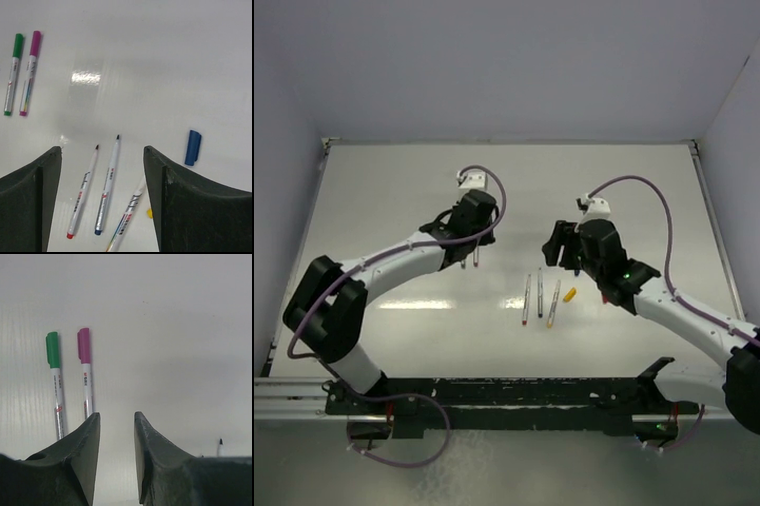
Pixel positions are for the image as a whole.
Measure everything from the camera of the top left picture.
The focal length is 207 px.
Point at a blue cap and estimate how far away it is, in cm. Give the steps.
Location: (193, 147)
Endpoints: (190, 165), (196, 131)
Apparent span = sqrt((196 - 190)**2 + (165 - 131)**2) = 35 px
Real span ~ 4.1 cm
Distance = focal length * real span / apparent span = 207 * 4.1 / 35 = 24.2 cm
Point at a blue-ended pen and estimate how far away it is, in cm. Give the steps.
Location: (108, 183)
Endpoints: (98, 234), (120, 136)
Apparent span = sqrt((120 - 98)**2 + (234 - 136)**2) = 100 px
Real span ~ 13.3 cm
Distance = focal length * real span / apparent span = 207 * 13.3 / 100 = 27.5 cm
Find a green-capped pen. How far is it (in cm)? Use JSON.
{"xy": [12, 73], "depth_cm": 34.3}
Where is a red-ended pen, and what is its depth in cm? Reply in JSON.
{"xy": [83, 192], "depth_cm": 28.5}
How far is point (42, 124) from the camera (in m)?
0.324
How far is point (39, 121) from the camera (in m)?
0.326
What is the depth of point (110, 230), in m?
0.271
